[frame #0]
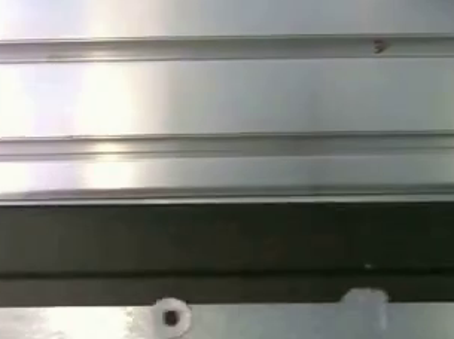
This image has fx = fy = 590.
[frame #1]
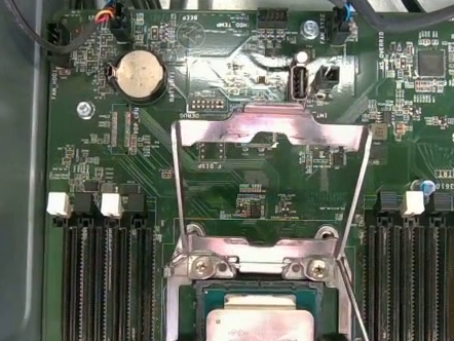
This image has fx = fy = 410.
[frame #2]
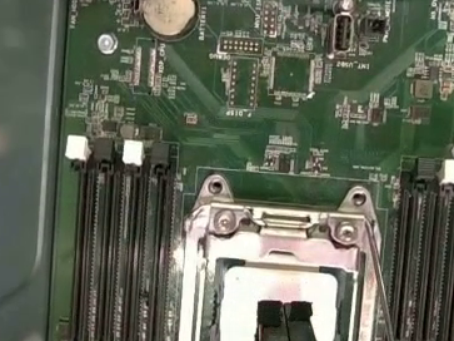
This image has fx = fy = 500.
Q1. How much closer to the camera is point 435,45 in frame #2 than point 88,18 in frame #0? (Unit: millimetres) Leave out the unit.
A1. 70

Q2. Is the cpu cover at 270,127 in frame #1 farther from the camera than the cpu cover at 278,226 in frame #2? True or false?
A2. false

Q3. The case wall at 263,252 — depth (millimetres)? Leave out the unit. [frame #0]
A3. 68

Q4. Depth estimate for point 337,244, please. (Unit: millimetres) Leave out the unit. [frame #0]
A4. 68

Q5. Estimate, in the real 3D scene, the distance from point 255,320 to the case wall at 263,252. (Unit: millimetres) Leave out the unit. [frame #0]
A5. 8

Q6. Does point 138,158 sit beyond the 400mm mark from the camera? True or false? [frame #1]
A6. false

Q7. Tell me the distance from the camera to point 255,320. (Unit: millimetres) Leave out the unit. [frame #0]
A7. 68

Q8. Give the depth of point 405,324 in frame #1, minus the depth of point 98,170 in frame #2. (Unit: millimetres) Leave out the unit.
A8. -31

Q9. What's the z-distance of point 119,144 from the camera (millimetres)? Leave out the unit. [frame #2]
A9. 182

